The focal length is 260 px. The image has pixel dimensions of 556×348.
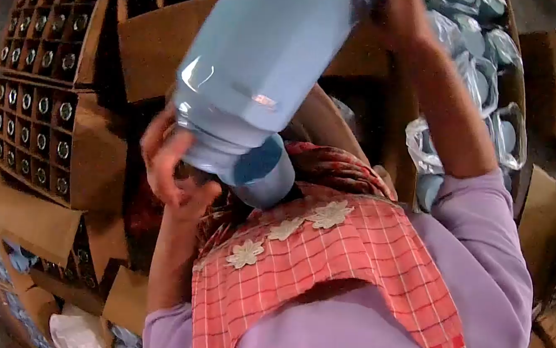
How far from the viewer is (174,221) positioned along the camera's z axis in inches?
11.69

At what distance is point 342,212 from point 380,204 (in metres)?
0.05

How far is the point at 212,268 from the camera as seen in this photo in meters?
0.26

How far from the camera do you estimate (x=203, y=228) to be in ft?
1.34

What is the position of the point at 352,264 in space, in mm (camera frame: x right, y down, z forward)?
(60, 72, 193)

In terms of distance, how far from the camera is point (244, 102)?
212 millimetres

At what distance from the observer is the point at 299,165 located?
0.38 metres

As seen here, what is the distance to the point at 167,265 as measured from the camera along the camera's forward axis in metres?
0.31

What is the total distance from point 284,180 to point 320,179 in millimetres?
60

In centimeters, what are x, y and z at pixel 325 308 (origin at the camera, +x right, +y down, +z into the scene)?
(4.1, 11.2, 19.5)

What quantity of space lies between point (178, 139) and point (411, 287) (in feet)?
0.81

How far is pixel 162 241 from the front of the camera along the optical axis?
0.31 meters

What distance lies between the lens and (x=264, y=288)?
0.21 m

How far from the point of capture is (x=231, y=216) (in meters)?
0.40

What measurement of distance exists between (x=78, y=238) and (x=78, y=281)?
0.669ft

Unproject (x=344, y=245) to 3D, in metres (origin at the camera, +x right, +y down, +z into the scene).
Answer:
(0.058, 0.061, 0.213)

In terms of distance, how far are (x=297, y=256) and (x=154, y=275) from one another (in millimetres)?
218
